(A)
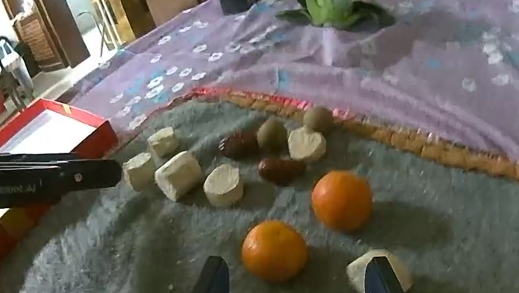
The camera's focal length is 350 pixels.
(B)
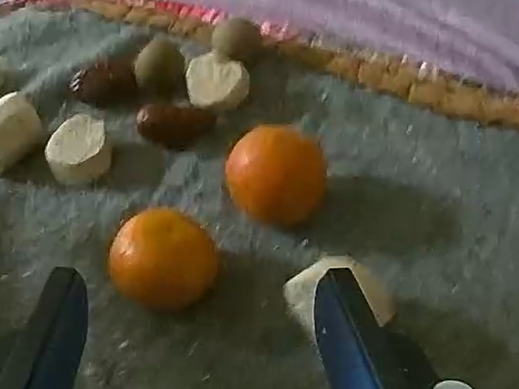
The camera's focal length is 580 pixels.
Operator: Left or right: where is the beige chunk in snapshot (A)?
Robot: left
